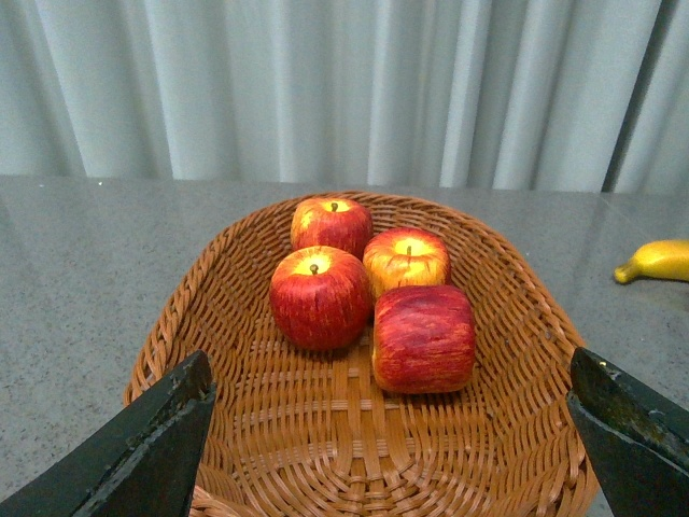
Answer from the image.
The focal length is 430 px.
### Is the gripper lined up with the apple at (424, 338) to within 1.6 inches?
no

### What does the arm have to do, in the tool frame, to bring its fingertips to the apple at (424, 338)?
1.5 inches to the right; 3.5 inches down; 4.4 inches forward

